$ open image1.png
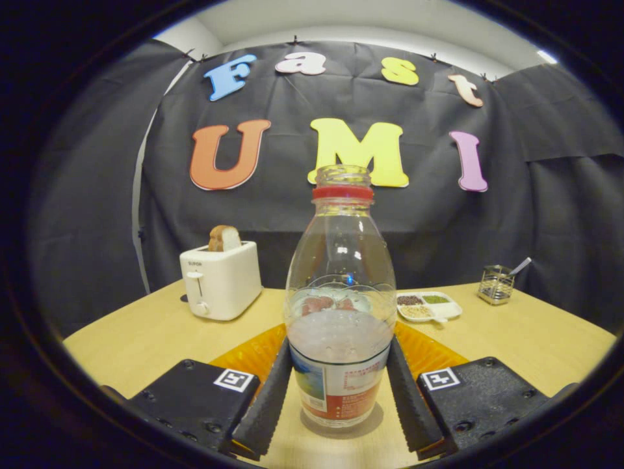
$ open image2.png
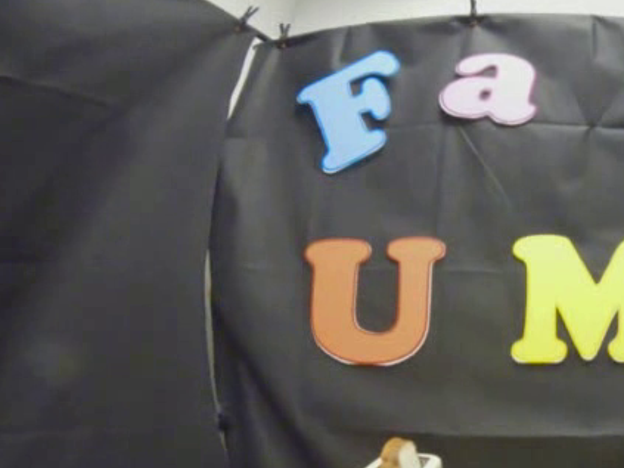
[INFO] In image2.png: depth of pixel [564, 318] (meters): 0.849
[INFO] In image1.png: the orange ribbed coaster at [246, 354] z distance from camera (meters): 0.095
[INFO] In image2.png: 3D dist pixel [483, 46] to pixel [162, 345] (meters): 1.099
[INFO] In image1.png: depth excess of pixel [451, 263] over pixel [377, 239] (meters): 0.555
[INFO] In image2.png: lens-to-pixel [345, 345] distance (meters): 1.036
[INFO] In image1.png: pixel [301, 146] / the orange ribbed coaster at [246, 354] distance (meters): 0.705
